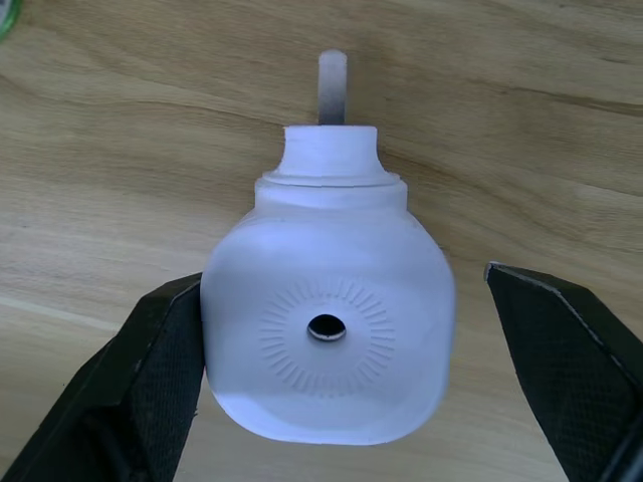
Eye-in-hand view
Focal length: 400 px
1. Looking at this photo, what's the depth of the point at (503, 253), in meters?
I'd say 0.119 meters.
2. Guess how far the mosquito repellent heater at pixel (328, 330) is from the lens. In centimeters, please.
That's 8.6 centimeters.
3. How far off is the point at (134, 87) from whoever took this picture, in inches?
Around 4.3 inches.
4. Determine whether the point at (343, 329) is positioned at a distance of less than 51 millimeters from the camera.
Nope
